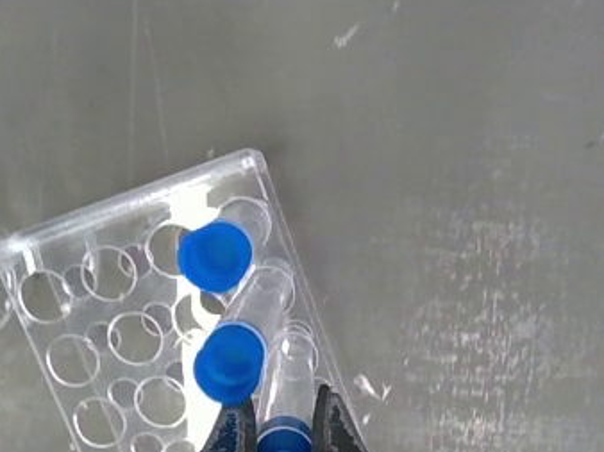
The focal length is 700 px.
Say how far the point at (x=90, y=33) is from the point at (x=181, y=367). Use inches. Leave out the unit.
4
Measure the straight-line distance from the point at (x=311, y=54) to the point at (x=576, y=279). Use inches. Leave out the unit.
4
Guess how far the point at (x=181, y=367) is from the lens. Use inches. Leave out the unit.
9
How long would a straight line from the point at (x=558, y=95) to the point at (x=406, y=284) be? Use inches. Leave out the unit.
3
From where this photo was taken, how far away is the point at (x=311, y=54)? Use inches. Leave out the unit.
8
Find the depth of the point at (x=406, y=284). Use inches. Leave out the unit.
9
